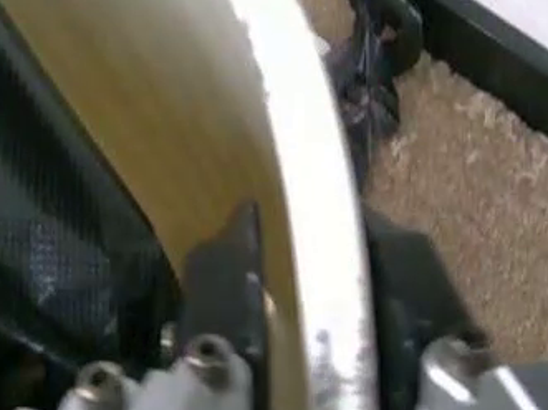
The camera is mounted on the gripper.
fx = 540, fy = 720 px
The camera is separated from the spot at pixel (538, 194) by 34.7 cm.
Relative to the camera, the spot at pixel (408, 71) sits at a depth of 37.8 cm.
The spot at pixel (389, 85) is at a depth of 37.3 cm.
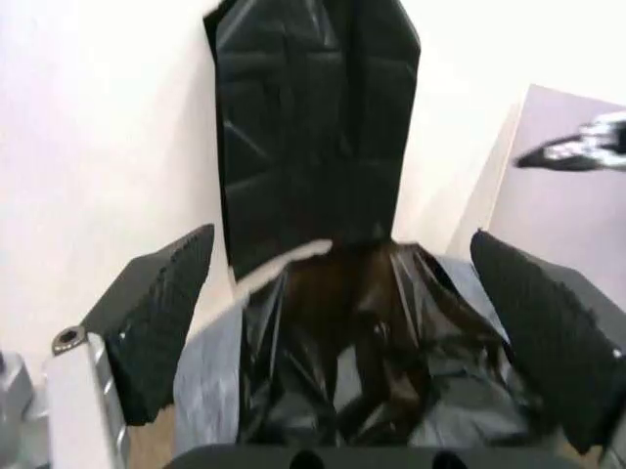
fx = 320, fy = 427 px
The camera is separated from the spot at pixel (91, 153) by 38.2 cm.
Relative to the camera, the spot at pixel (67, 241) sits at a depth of 40.4 cm.
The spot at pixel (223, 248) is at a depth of 50.3 cm.
